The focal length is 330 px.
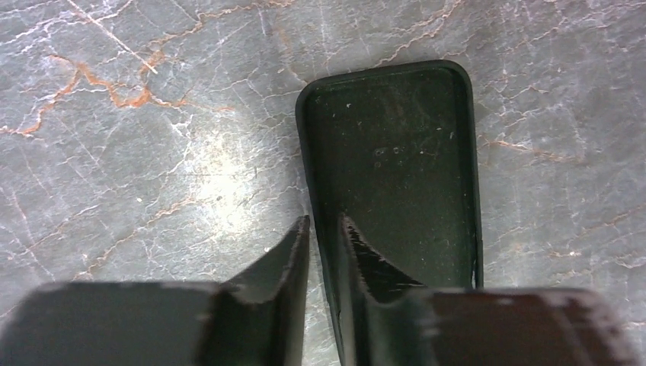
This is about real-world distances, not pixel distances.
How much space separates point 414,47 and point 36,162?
0.17m

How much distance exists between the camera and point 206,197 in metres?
0.15

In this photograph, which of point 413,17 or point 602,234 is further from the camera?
point 602,234

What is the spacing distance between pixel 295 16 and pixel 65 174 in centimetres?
12.2

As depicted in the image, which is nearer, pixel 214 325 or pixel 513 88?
pixel 214 325

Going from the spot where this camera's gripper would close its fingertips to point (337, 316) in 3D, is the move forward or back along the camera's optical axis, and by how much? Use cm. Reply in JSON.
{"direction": "forward", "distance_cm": 2.0}

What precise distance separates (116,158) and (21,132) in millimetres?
39

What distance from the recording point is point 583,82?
0.499 feet

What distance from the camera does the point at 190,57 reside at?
0.450 ft

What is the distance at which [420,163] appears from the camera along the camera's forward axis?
153 millimetres

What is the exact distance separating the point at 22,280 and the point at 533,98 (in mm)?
256

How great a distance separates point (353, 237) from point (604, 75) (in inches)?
5.66

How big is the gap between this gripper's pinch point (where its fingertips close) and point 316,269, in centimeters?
2.9

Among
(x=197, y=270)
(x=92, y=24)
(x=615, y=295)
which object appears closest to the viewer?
(x=92, y=24)

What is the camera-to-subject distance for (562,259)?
17.4cm

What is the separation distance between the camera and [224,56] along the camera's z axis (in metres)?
0.14

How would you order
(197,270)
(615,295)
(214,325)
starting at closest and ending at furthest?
(214,325), (197,270), (615,295)

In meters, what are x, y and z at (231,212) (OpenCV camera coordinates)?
(-0.045, 0.013, 0.155)

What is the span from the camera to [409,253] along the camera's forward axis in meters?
0.16

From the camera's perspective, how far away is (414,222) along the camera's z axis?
160mm

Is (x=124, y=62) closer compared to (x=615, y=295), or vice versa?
(x=124, y=62)

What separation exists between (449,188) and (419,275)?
0.05m

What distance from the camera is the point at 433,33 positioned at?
14.2 centimetres

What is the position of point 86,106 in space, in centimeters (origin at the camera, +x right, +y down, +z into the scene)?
(-10.3, -3.3, 13.9)

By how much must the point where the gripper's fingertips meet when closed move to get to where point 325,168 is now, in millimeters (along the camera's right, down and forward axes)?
(1, -26, 1)

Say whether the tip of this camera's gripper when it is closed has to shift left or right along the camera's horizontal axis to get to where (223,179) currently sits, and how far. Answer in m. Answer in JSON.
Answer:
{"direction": "left", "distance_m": 0.046}

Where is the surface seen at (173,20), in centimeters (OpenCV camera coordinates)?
(-6.3, -6.7, 13.3)
